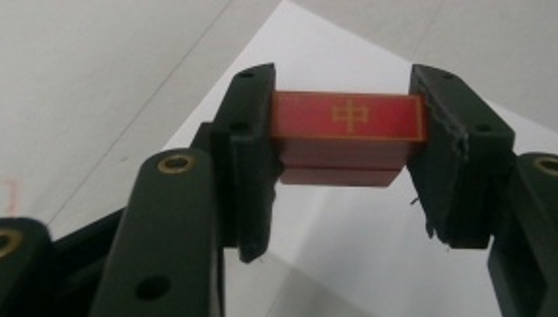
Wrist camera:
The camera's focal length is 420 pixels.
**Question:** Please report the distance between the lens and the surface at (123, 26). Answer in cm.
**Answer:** Looks like 20.7 cm.

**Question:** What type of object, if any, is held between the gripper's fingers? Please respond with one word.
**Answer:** Block

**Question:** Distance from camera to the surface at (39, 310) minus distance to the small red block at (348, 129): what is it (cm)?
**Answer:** Looks like -3.5 cm.

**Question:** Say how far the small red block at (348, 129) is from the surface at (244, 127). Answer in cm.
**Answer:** Close to 2.6 cm.

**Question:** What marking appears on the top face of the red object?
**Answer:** A gold Chinese character (中)

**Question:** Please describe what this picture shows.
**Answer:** A dark gripper holds a small red block with a gold marking above a white sheet of paper lying on a pale surface.

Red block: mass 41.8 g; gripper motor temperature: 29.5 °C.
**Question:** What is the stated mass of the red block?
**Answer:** 41.8 g

